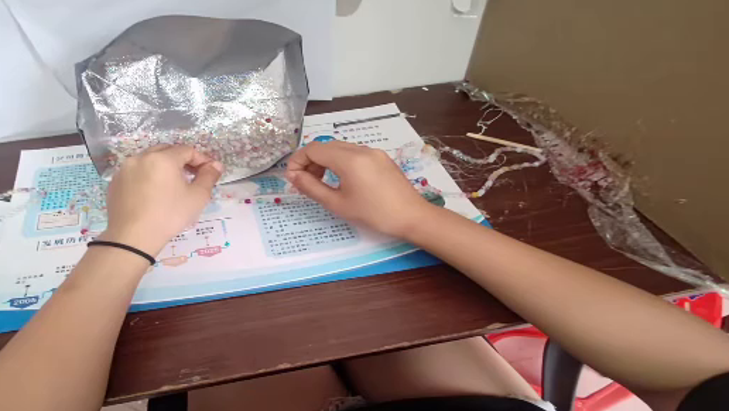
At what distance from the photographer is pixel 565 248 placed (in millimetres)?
399

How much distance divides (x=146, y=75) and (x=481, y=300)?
0.398 m

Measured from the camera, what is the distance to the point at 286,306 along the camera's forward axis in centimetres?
32.8

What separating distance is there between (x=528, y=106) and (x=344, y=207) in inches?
11.66

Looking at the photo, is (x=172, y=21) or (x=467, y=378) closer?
(x=172, y=21)

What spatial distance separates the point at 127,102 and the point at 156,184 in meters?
0.186

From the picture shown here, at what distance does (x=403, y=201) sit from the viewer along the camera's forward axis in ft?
1.100

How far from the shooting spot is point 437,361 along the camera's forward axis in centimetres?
46.1

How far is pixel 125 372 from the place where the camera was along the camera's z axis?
0.277m

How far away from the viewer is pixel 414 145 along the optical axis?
0.494 m

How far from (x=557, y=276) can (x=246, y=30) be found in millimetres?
364

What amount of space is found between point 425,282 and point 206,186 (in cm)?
20.0

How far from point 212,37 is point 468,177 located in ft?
0.940

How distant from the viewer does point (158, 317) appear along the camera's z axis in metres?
0.309

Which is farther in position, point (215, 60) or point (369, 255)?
point (215, 60)

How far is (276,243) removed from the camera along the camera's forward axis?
14.88 inches

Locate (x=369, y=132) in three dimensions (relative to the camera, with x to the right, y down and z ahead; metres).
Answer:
(0.002, -0.101, 0.515)

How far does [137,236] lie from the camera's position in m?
0.293

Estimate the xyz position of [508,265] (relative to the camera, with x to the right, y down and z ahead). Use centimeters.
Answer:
(9.4, 5.5, 31.4)

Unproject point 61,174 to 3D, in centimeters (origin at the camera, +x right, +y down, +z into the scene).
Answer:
(-30.7, -4.3, 43.0)
